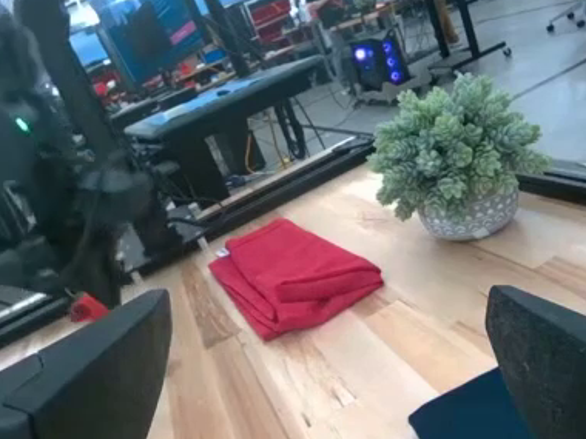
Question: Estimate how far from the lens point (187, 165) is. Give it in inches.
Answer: Maybe 46.7 in.

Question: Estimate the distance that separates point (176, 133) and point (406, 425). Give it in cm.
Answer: Roughly 96.9 cm in a straight line.

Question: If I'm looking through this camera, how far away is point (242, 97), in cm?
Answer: Close to 118.7 cm.

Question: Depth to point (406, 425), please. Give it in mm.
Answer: Looks like 313 mm.

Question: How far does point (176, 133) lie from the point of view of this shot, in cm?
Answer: 115.8 cm, roughly.

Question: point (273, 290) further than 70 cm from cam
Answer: No.

